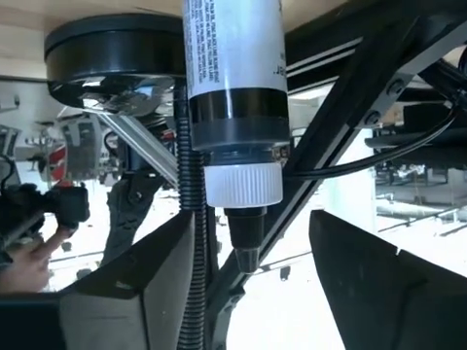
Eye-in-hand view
From the fingertips, the distance to the white-capped bottle seen at (233, 97) comes to 4 cm.
